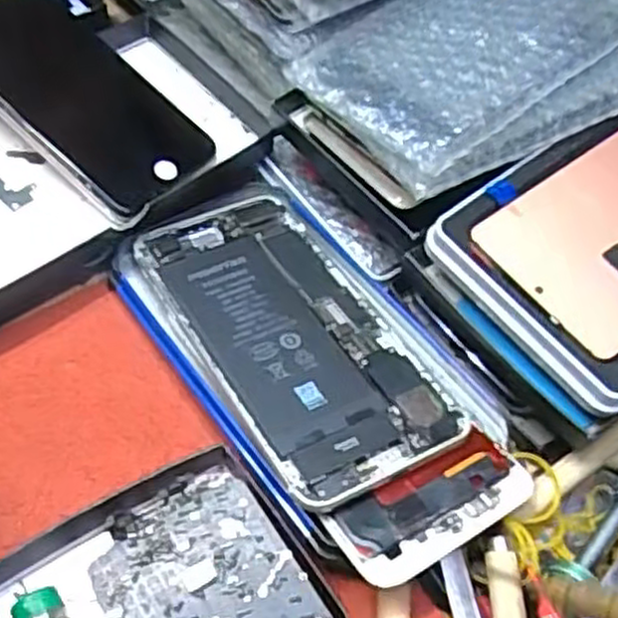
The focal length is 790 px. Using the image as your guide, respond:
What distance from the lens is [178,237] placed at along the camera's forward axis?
36.0 centimetres

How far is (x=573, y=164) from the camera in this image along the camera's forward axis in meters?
0.336

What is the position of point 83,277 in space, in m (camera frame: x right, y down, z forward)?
(-0.102, -0.014, 0.349)

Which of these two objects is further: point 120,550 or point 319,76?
point 319,76

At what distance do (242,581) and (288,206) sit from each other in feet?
0.585

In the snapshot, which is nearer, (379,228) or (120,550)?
(120,550)

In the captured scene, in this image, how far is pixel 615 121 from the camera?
13.54 inches

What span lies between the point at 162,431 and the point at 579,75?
227mm

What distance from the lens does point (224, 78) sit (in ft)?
1.336

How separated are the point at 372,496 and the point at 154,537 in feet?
0.263

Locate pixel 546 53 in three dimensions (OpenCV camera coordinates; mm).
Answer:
(97, -105, 335)

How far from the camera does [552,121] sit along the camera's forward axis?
0.333m

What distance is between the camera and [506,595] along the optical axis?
27.6 centimetres

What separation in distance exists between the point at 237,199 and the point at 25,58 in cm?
13.7

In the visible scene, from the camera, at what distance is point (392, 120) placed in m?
0.316

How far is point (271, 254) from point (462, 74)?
110mm

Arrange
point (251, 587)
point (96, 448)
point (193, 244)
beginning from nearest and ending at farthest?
point (251, 587)
point (96, 448)
point (193, 244)

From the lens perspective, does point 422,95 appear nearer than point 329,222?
Yes

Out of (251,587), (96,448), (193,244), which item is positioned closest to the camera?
(251,587)

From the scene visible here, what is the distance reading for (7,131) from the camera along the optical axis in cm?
36.2

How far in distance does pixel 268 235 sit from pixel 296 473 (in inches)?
4.97

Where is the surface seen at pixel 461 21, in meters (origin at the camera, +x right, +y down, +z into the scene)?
(0.065, -0.124, 0.351)

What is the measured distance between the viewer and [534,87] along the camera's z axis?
329 mm
